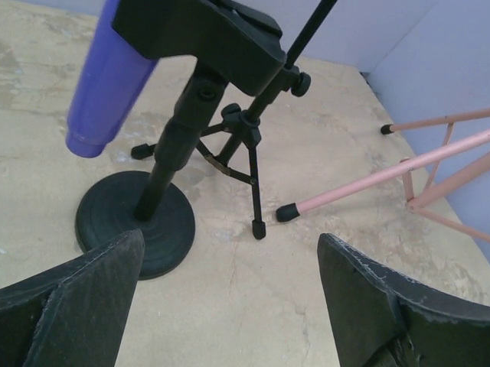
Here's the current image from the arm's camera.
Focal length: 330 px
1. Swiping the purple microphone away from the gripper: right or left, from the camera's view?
left
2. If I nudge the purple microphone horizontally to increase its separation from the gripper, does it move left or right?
left
